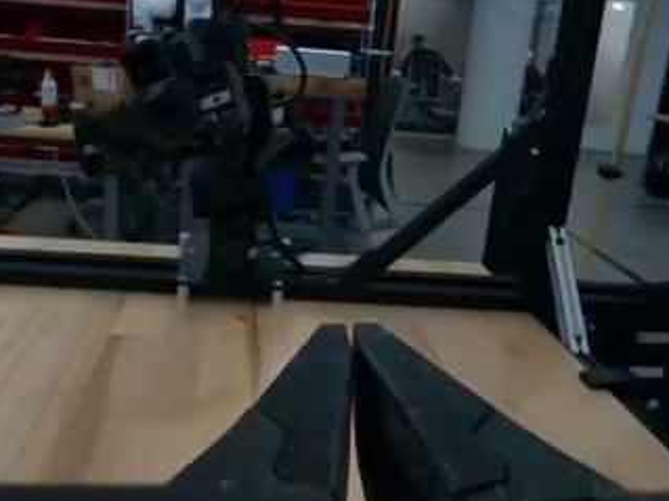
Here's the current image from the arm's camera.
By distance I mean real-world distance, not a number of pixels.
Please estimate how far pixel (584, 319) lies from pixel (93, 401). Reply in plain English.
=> Somewhere around 52.0 centimeters.
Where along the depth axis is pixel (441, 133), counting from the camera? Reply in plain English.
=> The depth is 472.7 centimeters.
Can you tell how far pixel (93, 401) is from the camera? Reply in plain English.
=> 54.0 centimeters, roughly.
